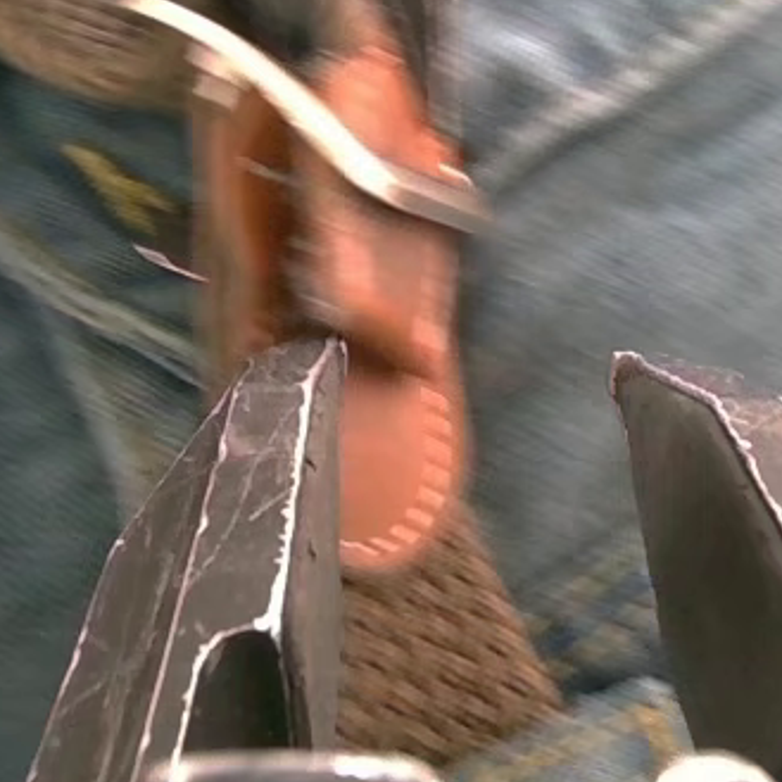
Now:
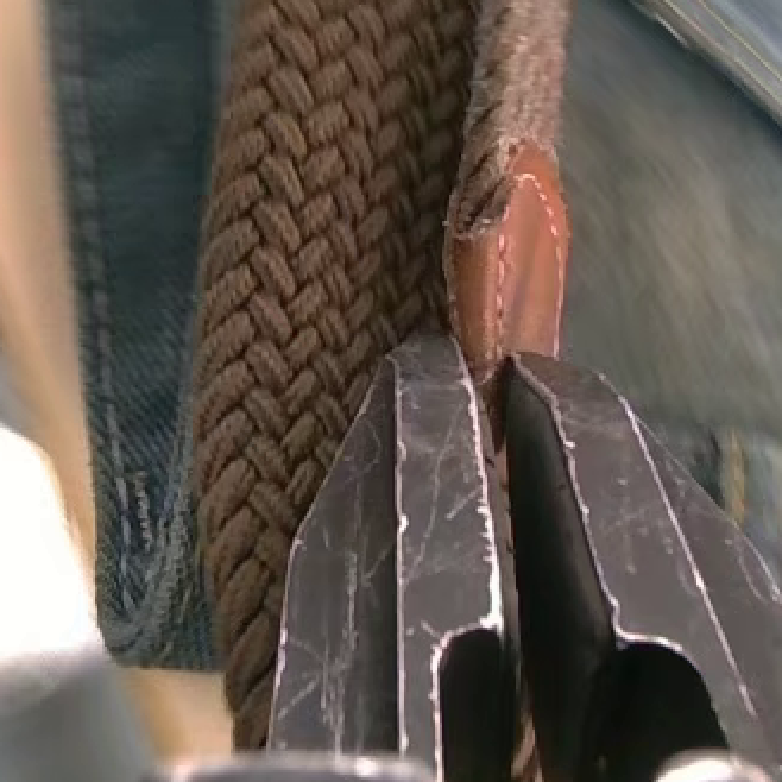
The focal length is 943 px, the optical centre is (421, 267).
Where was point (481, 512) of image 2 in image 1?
on the gripper
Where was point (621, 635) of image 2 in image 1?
on the gripper
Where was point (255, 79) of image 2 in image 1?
moved
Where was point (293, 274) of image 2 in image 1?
moved
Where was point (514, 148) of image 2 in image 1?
moved
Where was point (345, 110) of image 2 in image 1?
moved
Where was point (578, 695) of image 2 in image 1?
on the gripper
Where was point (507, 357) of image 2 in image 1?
on the gripper
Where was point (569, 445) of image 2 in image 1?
on the gripper
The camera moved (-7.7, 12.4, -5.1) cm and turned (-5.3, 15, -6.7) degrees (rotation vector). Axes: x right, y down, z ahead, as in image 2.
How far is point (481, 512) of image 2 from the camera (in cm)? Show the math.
Same point in image 1: it moves with the camera, so can't triangulate
Depth ≈ 6.5 cm
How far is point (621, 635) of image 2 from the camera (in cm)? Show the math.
Same point in image 1: it moves with the camera, so can't triangulate
Depth ≈ 5.8 cm
